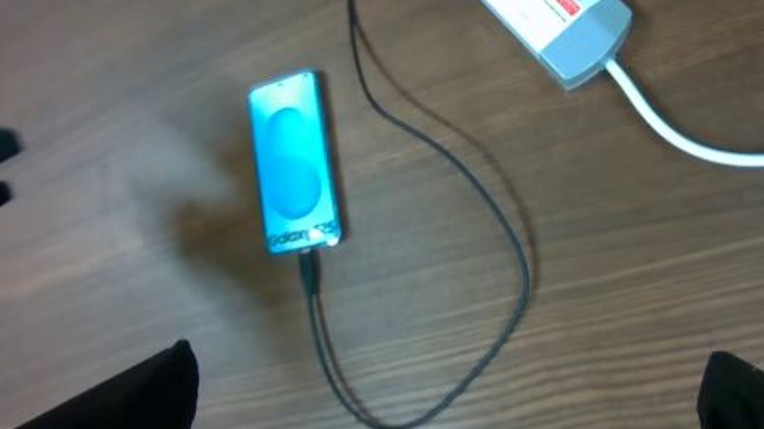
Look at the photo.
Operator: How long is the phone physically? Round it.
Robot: roughly 6 inches
